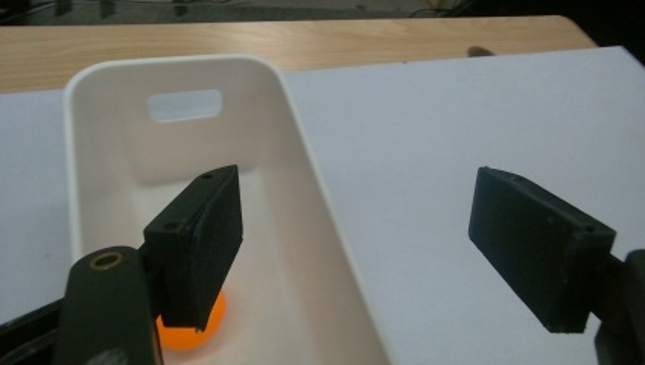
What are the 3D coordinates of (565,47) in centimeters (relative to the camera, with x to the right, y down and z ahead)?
(37.7, -21.0, 51.0)

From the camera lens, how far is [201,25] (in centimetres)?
35.8

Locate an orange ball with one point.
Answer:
(190, 330)

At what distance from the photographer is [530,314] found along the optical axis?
24.5cm

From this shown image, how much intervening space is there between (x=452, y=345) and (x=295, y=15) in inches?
63.04

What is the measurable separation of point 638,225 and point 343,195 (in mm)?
294

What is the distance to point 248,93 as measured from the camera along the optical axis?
0.20m

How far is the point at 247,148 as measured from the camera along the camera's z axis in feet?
0.76

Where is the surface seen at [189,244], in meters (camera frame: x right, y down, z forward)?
(-0.027, 0.012, 0.066)

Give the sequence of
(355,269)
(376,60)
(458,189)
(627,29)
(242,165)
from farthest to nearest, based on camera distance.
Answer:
(627,29) > (376,60) > (458,189) > (242,165) > (355,269)

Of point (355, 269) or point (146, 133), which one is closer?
point (355, 269)

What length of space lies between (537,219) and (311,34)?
14.57 inches

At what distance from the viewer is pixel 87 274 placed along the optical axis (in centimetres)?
6.0

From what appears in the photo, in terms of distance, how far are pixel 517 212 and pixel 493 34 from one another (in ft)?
1.65

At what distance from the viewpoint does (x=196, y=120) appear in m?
0.20

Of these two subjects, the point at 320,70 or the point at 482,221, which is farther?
the point at 320,70

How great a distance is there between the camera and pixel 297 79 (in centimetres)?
31.8

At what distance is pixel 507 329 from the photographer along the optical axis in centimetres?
23.5
